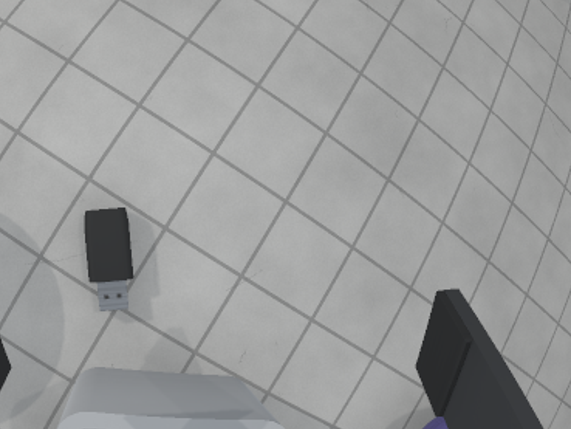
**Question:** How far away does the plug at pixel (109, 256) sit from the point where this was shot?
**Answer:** Seen from the camera, the plug at pixel (109, 256) lies at a depth of 7.1 in.

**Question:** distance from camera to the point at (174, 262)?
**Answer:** The camera is separated from the point at (174, 262) by 7.8 in.

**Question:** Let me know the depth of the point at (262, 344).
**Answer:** The point at (262, 344) is at a depth of 8.1 in.

